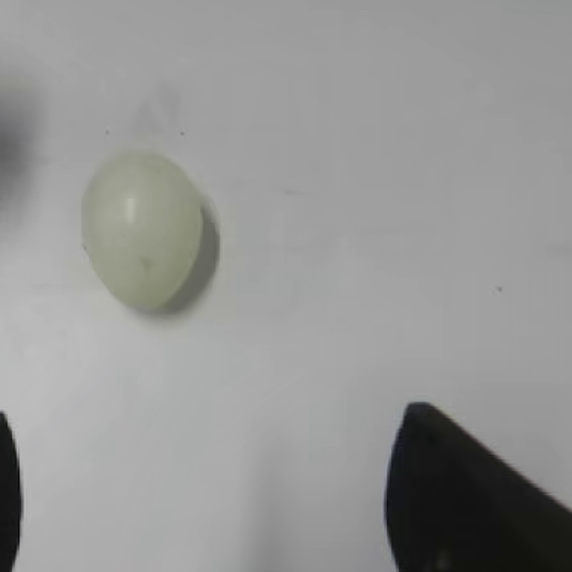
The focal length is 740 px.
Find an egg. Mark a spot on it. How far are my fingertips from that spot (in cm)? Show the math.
Where the fingertips would meet: pixel (208, 470), depth ≈ 12.1 cm
Egg: pixel (140, 203), depth ≈ 26.2 cm
Forward = object depth − fingertip depth = 26.2 − 12.1 = 14.1 cm
Right of the fingertips ≈ -2.5 cm
Down from the fingertips ≈ -6.5 cm
Straight-line distance = √(forward² + right² + down²) = √(14.1² + (-2.5)² + (-6.5)²) = 15.7 cm
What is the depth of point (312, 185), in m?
0.31
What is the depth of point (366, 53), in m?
0.32
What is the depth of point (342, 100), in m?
0.32
